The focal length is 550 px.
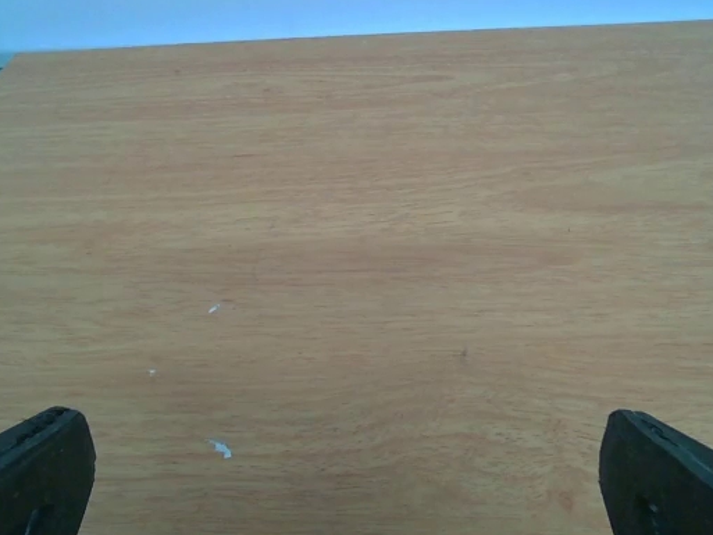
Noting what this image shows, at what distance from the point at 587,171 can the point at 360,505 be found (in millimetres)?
198

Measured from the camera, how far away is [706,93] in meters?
0.32

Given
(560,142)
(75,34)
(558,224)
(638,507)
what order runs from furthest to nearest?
(75,34) → (560,142) → (558,224) → (638,507)

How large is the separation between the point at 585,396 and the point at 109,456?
0.16 m

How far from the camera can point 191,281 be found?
232mm

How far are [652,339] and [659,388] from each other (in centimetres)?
2.1

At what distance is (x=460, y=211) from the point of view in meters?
0.26

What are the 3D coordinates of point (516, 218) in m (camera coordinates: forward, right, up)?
(0.253, 0.074, 0.023)

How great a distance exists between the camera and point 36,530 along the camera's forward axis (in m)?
0.08

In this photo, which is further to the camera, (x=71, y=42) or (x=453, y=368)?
(x=71, y=42)

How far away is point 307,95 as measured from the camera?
33.4 centimetres

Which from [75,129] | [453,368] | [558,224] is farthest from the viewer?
[75,129]

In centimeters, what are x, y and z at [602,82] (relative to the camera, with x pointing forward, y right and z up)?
(33.3, 15.2, 11.4)

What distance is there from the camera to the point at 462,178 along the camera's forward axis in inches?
10.79

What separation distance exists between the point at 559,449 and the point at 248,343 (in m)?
0.12

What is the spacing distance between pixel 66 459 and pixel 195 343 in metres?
0.12

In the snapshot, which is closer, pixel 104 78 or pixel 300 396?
pixel 300 396

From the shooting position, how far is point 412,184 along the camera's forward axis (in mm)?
272

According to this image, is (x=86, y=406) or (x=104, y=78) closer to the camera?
(x=86, y=406)

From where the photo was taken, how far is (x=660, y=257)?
233 mm

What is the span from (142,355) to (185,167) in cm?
11.9

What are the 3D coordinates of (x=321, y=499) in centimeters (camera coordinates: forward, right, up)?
(17.0, -1.1, -7.2)

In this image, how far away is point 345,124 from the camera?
1.019 feet
